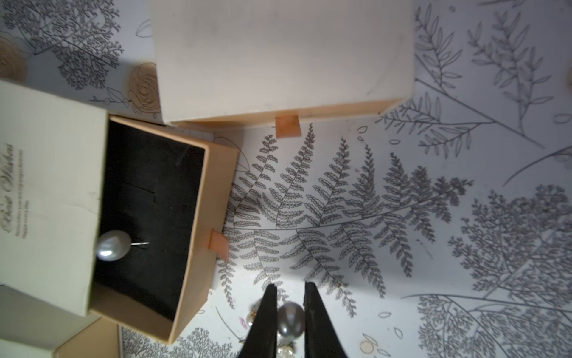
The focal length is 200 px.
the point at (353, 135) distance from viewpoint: 103 mm
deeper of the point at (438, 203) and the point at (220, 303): the point at (220, 303)
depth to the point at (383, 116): 100 mm
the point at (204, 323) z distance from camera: 127 mm
